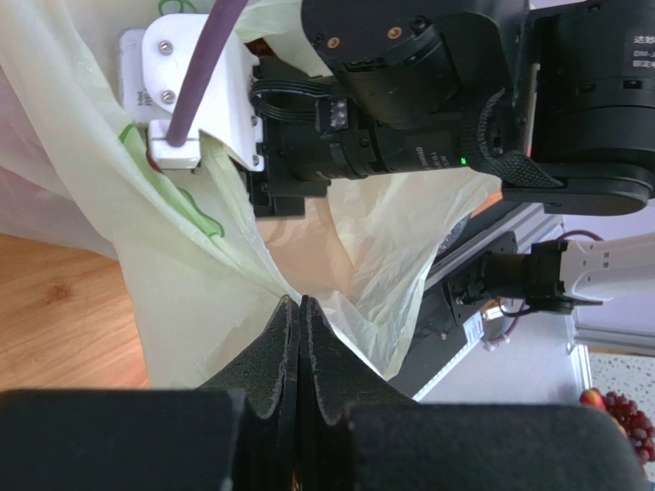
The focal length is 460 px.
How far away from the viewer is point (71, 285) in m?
0.30

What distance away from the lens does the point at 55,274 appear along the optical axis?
0.949ft

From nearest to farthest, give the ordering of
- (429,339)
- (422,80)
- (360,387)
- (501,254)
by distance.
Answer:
(360,387) → (422,80) → (429,339) → (501,254)

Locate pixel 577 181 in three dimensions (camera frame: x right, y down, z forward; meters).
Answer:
(0.098, -0.025, 0.184)

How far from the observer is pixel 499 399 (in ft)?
2.29

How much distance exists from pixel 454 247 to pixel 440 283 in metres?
0.07

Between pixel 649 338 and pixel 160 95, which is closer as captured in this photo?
pixel 160 95

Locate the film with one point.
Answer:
(183, 298)

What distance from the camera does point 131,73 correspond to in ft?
0.59

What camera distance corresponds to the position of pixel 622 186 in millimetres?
176

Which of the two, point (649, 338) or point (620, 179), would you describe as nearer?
point (620, 179)

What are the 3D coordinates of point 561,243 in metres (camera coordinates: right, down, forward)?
(0.275, -0.002, 0.551)

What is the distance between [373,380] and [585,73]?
15.2 centimetres

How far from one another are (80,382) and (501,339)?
581mm

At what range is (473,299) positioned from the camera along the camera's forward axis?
2.043ft

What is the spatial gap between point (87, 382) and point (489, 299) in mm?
530

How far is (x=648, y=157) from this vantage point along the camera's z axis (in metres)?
0.17

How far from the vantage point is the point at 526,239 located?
2.525 ft
